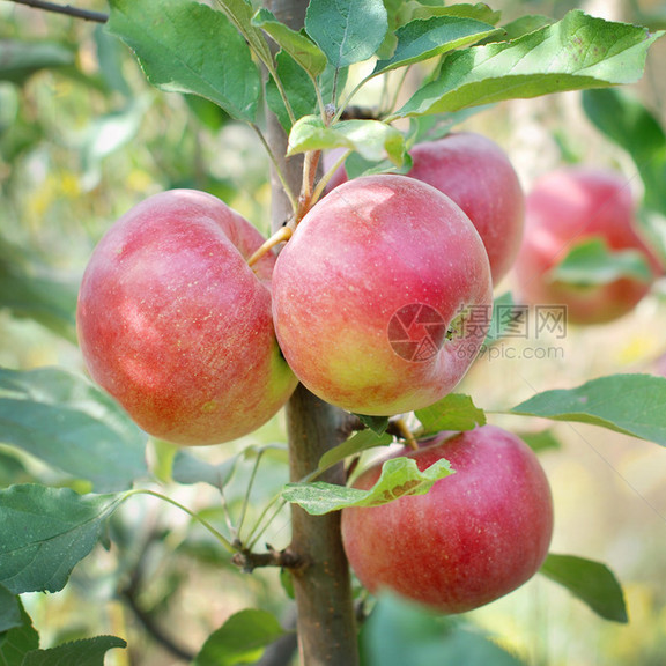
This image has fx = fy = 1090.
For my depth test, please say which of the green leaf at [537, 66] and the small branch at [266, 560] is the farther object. small branch
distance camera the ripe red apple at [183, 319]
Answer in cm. 32.5
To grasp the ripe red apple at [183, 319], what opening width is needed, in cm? 7.7
